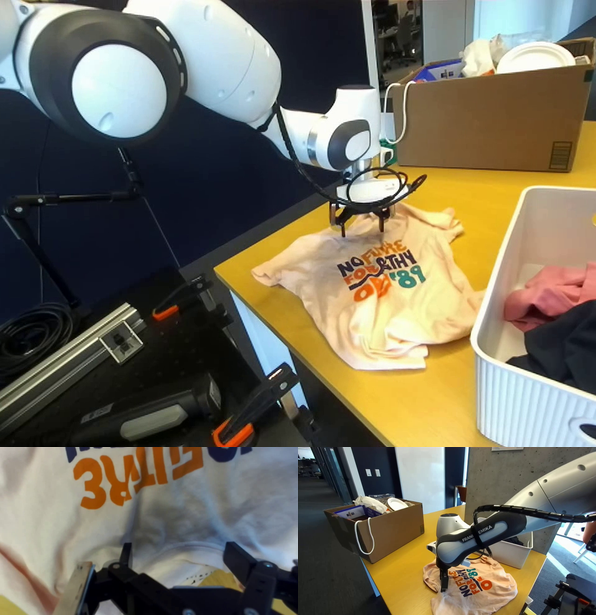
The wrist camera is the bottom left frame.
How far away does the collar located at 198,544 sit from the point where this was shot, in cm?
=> 17.0 cm
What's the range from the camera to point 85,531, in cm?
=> 16.3 cm
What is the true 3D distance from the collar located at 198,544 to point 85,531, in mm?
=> 110 mm
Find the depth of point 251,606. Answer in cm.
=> 7.2 cm
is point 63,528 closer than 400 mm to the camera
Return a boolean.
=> true
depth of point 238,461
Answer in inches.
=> 5.7 in
